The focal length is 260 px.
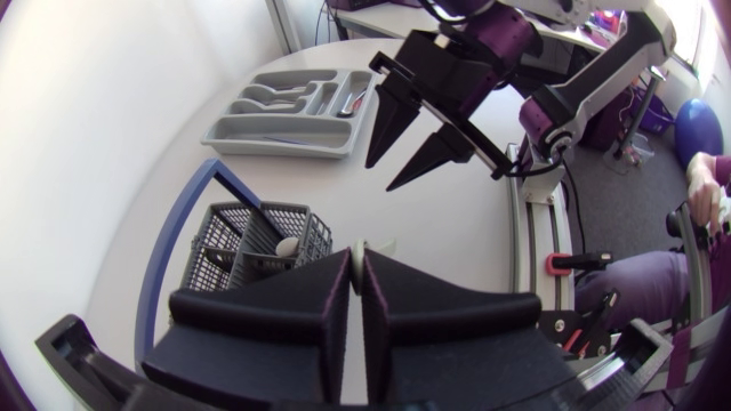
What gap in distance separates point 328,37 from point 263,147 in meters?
1.142

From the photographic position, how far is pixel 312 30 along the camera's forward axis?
121.4 cm

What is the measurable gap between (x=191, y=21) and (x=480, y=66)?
3.045 ft

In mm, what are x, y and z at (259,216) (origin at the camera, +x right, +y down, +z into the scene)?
(-115, 37, 298)

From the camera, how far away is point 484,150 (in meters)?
0.191

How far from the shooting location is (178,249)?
0.416 m

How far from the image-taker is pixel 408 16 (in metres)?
0.933

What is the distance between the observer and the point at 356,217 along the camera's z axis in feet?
1.296

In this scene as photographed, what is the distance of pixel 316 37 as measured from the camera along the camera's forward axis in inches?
48.70

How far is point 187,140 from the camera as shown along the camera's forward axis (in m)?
0.639

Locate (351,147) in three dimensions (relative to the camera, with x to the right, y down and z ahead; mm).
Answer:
(-6, -66, 445)

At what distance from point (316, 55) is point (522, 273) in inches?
32.90

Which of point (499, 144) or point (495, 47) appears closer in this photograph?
point (495, 47)

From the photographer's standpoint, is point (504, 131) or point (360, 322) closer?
point (360, 322)

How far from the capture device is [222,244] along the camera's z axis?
322 millimetres

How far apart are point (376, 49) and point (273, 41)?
632 mm

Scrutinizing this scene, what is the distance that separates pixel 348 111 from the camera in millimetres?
543

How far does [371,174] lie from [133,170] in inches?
26.52

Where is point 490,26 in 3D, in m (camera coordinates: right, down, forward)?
(0.109, -0.128, 0.159)

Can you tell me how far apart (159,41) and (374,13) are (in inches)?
36.46

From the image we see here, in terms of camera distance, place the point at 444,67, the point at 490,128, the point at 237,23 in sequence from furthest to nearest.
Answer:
the point at 237,23 → the point at 490,128 → the point at 444,67

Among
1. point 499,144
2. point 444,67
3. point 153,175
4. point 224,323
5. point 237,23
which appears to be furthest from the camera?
point 237,23

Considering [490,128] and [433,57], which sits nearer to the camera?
[433,57]
